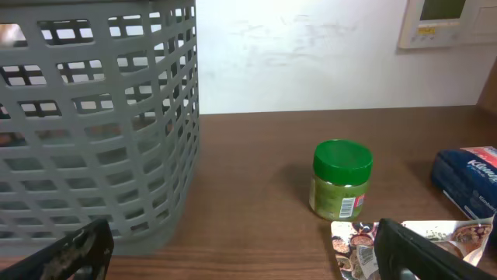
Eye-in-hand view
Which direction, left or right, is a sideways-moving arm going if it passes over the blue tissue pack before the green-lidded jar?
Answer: Left
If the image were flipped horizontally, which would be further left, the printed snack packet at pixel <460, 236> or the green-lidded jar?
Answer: The printed snack packet
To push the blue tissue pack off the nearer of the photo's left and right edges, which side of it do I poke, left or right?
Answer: Left
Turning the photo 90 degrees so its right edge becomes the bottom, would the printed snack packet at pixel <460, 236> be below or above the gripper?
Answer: Below
